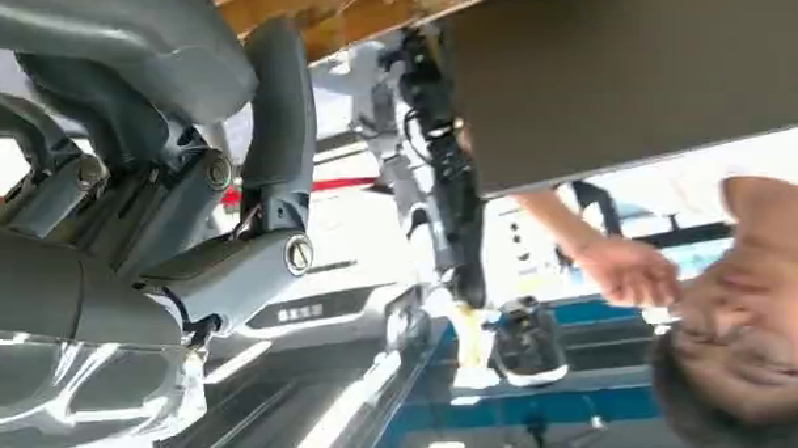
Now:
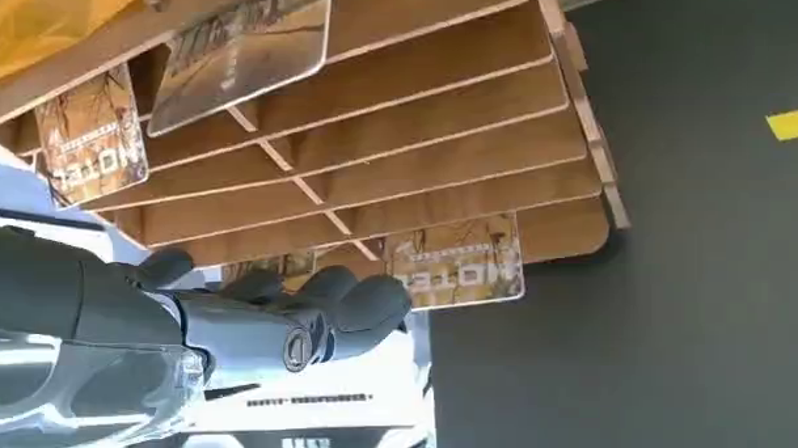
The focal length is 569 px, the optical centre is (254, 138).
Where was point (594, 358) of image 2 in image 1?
[598, 34]
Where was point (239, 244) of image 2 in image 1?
[261, 4]
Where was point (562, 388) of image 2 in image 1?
[572, 63]
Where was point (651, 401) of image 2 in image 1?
[649, 54]
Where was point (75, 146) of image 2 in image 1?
out of view
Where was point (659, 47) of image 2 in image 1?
out of view
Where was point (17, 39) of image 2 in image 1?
out of view
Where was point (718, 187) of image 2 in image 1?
out of view
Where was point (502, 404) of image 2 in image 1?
[521, 88]
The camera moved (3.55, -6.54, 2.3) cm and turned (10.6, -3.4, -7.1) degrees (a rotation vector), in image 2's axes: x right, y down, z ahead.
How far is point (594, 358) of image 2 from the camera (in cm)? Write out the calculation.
Match in image 1: (598, 34)
Lens distortion: small
Corrected for the turn = (598, 34) rotated by (-10.6, 3.4, 7.1) degrees = (646, 185)
Parallax in y = 185 − 358 = -173 px
Pixels from centre = 185 − 138 = 47 px
Depth = (focal length × move down − pixels from centre × move ahead) ÷ parallax = (569 × (-6.54) − 47 × 2.3) ÷ (-173) = (-3721.26 − 108.1) ÷ (-173) = -3829.36 ÷ (-173) = 22.1 cm
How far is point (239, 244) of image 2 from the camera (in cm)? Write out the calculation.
Match in image 1: (261, 4)
Lens distortion: small
Corrected for the turn = (261, 4) rotated by (-10.6, 3.4, 7.1) degrees = (304, 115)
Parallax in y = 115 − 244 = -129 px
Pixels from centre = 115 − 138 = -23 px
Depth = (focal length × move down − pixels from centre × move ahead) ÷ parallax = (569 × (-6.54) − (-23) × 2.3) ÷ (-129) = (-3721.26 − (-52.9)) ÷ (-129) = -3668.36 ÷ (-129) = 28.4 cm
